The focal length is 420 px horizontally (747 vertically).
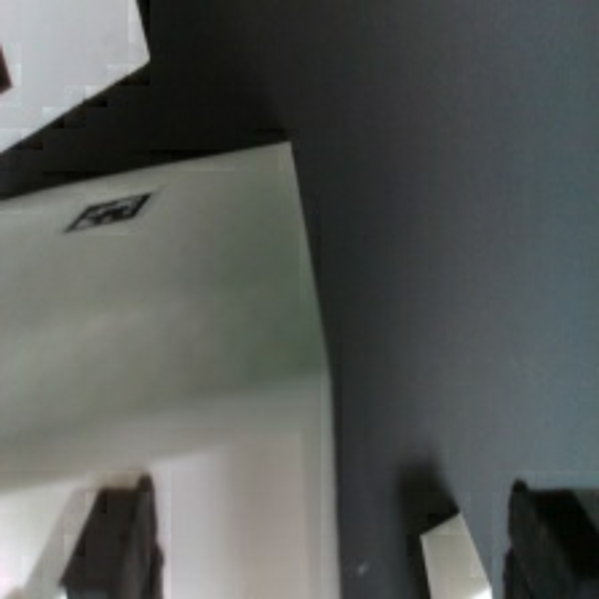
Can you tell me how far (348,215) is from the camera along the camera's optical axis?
176mm

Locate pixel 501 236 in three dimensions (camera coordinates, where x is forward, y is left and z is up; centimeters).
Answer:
(18.3, -8.5, 1.4)

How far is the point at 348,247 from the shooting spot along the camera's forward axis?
179 mm

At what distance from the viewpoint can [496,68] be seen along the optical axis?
17.1cm

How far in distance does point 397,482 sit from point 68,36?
17.2 centimetres

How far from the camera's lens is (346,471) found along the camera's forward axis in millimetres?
198

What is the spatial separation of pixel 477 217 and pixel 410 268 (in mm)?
31

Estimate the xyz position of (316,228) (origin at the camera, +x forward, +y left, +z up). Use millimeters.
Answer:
(176, -5, 16)

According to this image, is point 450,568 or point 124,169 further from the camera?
point 450,568

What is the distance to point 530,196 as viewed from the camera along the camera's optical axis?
181 mm

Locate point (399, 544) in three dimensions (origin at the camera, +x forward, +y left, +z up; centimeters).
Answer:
(20.7, -4.7, -6.9)

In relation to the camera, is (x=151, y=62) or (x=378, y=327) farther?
(x=378, y=327)

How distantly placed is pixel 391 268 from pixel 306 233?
1.50 inches

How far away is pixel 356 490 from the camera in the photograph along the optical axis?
200mm

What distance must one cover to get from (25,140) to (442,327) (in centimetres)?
17.5

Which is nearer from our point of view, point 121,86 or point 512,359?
point 121,86

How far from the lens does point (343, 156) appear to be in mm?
172

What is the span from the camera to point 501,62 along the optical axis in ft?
0.56

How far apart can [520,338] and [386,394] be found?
62 millimetres

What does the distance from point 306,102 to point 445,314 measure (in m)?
0.08

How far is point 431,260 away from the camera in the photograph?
0.600 ft
